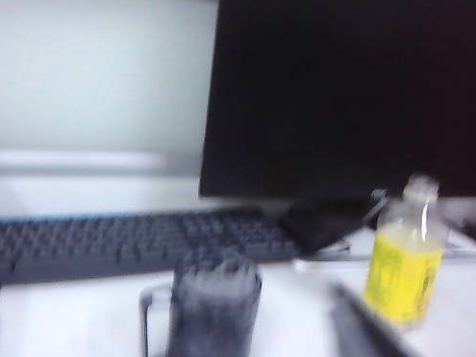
Input: I need to point straight at the cup at column 215, row 305. How much left/right, how much up/down?
A: left by 0.8 in, then down by 8.2 in
B: right by 0.8 in, then up by 8.2 in
C: left by 0.8 in, then up by 8.2 in
D: right by 0.8 in, then down by 8.2 in
Output: D
Input: how far left or right do the fingers have to go to be in line with the bottle at column 408, row 267
A: left by 8.8 in
B: right by 8.8 in
Output: B
Input: How far does the camera sit from the cup at column 215, row 305?
A: 13.5 in
B: 29.5 in
Output: A
Input: By how much should the gripper move forward to bring its tips level with the bottle at column 408, row 267?
A: 43.5 in
B: 21.3 in
C: 10.4 in
D: 5.1 in
Output: C
